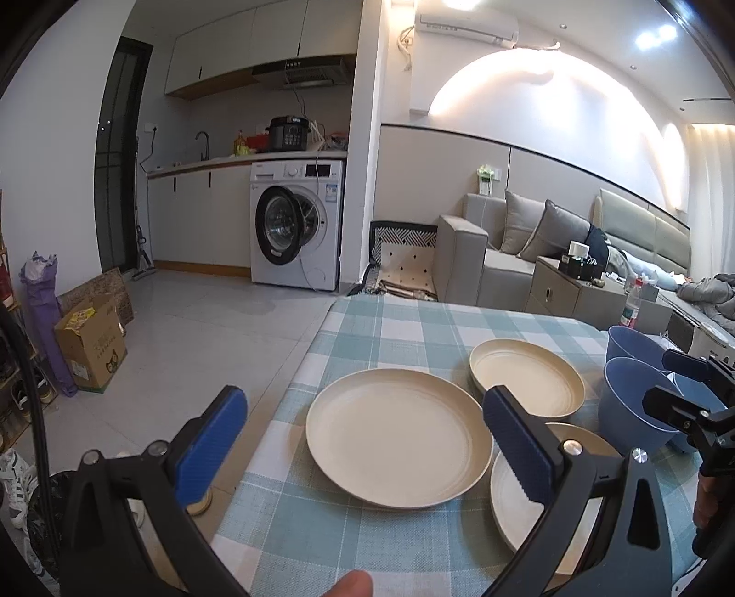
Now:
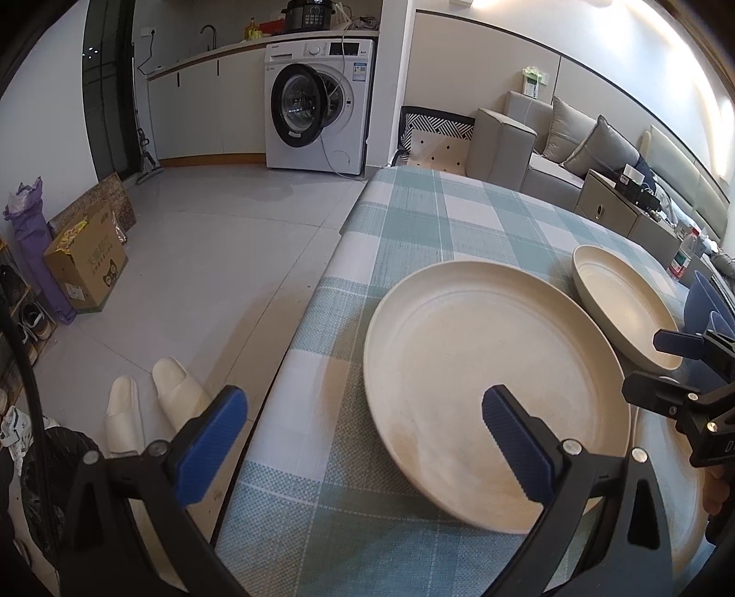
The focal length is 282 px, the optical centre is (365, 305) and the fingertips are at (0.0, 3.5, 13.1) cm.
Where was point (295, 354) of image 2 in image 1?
[273, 422]
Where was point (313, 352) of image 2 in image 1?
[283, 422]
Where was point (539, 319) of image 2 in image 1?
[430, 399]
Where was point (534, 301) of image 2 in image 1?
[427, 389]
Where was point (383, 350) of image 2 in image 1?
[319, 420]
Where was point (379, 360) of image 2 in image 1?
[315, 423]
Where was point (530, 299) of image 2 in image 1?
[424, 387]
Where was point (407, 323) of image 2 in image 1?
[335, 406]
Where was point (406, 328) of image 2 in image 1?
[334, 408]
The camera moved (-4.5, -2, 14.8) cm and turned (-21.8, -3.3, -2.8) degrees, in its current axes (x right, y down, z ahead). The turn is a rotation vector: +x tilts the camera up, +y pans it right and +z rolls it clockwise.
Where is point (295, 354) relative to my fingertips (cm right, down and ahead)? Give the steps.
Same point in image 1: (273, 422)
Lens distortion: too large to triangulate
Depth by eye: about 17.0 cm
Right of the camera: about -4.3 cm
Down from the camera: about 3.1 cm
Offset = (right, down, depth) - fingertips = (-4.3, 3.1, 17.0) - (0.0, 3.5, 13.1) = (-4.3, -0.4, 3.9) cm
Between the fingers? no
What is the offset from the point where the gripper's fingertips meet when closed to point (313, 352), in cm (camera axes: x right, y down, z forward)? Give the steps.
Same point in image 1: (283, 422)
Lens distortion: too large to triangulate
Depth by eye: about 17.3 cm
Right of the camera: about -3.3 cm
Down from the camera: about 3.0 cm
Offset = (right, down, depth) - fingertips = (-3.3, 3.0, 17.3) - (0.0, 3.5, 13.1) = (-3.3, -0.5, 4.2) cm
Between the fingers? no
